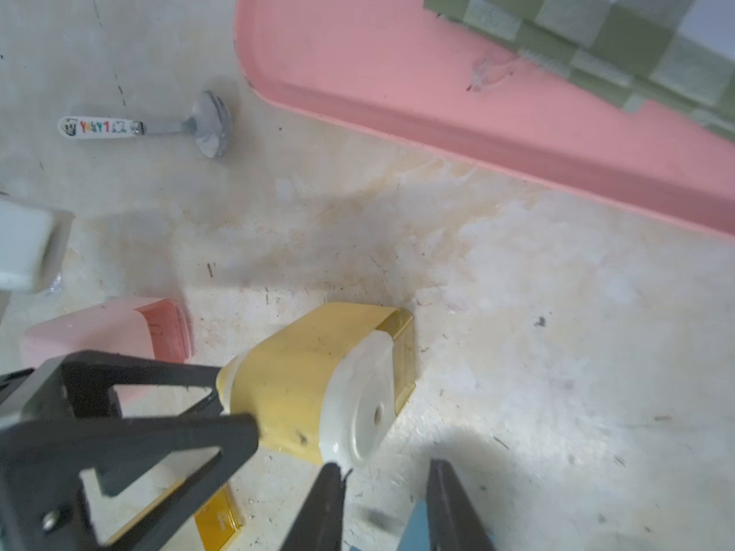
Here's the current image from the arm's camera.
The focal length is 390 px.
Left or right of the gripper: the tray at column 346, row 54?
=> left
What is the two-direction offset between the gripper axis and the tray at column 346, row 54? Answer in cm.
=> left 2 cm, up 8 cm
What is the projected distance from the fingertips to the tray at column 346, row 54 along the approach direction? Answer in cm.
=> 16 cm
